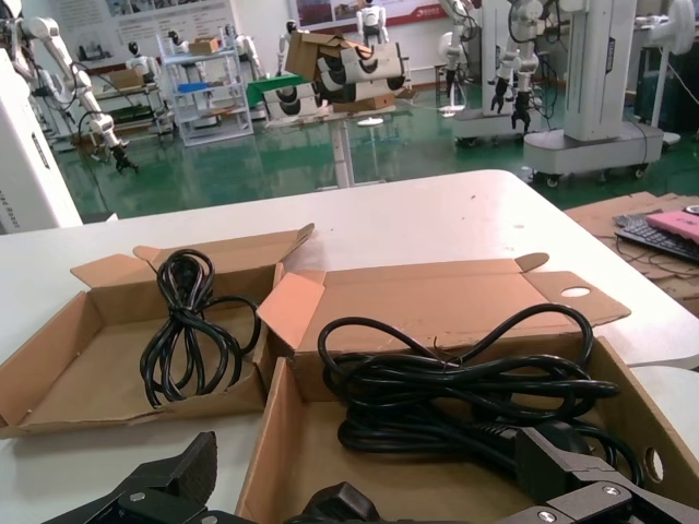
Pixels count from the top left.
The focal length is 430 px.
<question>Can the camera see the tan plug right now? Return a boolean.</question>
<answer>False</answer>
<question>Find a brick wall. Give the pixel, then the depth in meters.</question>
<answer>Not in view.</answer>
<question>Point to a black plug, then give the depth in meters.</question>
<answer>(338,509), 0.24 m</answer>
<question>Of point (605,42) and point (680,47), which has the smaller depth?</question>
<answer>point (605,42)</answer>
